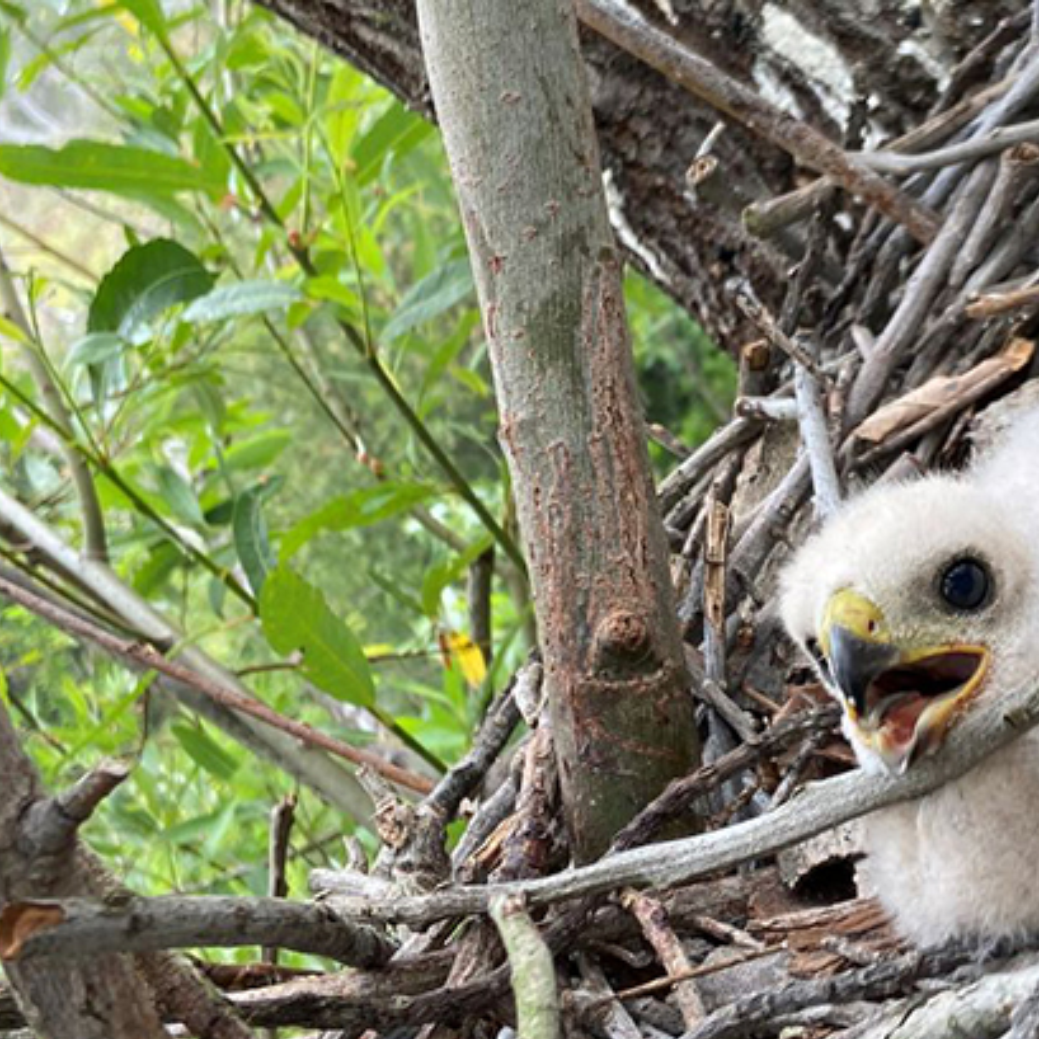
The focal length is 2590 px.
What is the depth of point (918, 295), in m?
0.763
